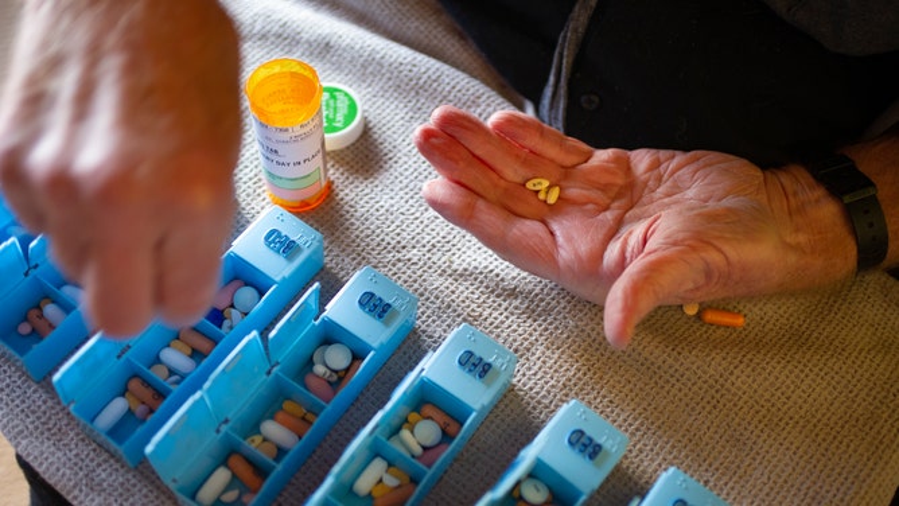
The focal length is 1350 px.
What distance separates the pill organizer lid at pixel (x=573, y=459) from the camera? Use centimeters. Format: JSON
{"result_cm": 53.7}

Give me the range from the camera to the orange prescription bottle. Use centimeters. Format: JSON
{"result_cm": 58.4}

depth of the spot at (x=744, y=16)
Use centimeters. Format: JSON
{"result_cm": 61.9}

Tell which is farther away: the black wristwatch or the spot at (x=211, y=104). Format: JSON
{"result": "black wristwatch"}

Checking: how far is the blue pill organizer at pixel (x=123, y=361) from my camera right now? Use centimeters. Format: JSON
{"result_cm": 55.4}

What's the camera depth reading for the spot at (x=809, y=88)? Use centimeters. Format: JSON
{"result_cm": 62.3}

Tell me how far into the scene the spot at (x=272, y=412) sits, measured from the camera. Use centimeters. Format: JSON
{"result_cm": 56.4}

